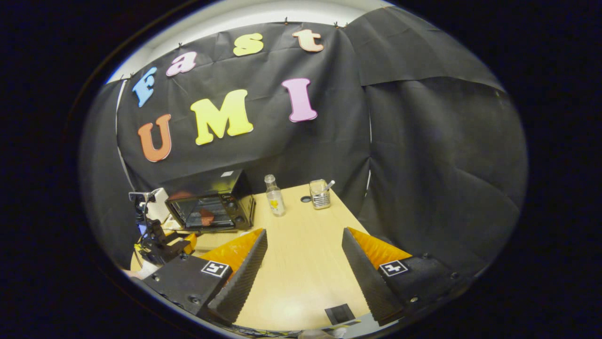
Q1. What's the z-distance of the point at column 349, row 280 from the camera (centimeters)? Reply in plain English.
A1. The depth of the point at column 349, row 280 is 27.3 centimetres.

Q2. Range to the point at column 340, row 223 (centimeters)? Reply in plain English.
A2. The camera is separated from the point at column 340, row 223 by 49.9 centimetres.

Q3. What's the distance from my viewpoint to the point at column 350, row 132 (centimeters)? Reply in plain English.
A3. The point at column 350, row 132 is at a depth of 90.3 centimetres.

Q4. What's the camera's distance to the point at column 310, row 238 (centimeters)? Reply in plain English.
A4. In this image, the depth of the point at column 310, row 238 is roughly 45.7 centimetres.

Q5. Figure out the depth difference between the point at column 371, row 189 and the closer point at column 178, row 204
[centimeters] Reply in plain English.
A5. The front-to-back separation from the point at column 178, row 204 back to the point at column 371, row 189 is 62.9 centimetres.

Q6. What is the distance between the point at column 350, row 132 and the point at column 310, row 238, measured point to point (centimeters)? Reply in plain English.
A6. The distance from the point at column 350, row 132 to the point at column 310, row 238 is 76.8 centimetres.

